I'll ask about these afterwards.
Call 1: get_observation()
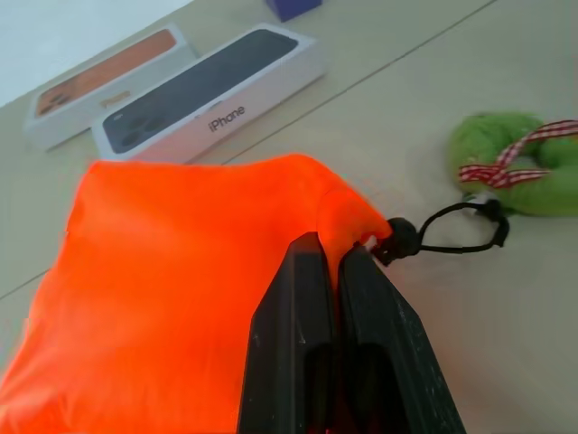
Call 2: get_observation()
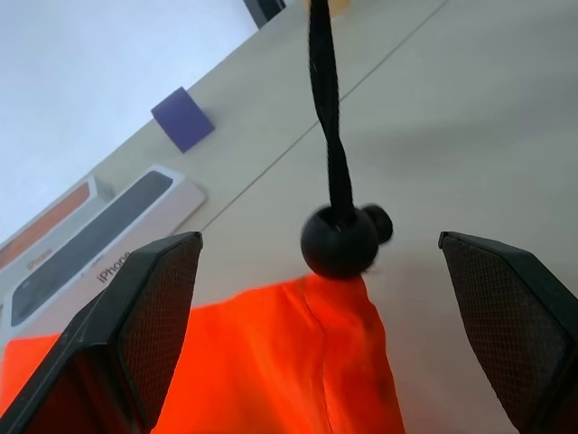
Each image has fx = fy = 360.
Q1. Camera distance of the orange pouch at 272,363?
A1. roughly 13.1 centimeters

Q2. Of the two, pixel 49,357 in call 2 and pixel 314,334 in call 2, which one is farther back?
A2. pixel 314,334 in call 2

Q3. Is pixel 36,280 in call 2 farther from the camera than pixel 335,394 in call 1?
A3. yes

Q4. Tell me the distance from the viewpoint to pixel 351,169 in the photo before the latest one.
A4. roughly 20.3 centimeters

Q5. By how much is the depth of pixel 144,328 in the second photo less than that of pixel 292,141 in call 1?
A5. 17.2 centimeters

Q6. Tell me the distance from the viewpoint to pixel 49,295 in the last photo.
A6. roughly 26.3 centimeters

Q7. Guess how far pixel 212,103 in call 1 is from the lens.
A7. roughly 24.9 centimeters

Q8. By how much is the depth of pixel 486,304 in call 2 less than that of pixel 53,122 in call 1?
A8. 26.2 centimeters

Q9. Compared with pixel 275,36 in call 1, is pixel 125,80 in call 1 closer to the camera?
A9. no

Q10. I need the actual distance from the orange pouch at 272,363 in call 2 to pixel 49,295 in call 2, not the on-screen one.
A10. roughly 21.5 centimeters

